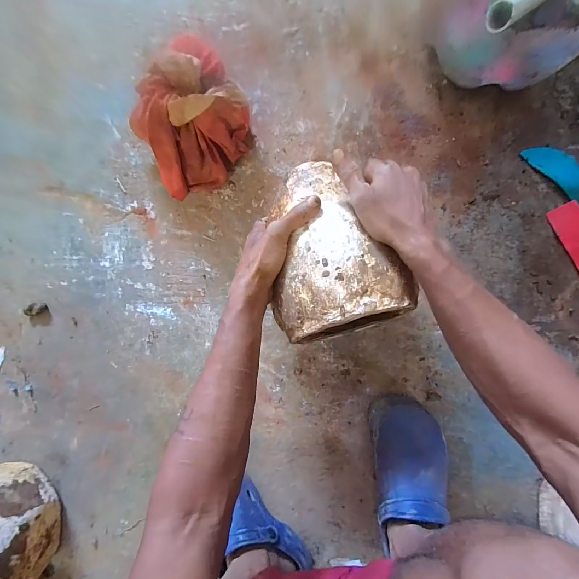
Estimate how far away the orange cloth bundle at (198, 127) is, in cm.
46.5
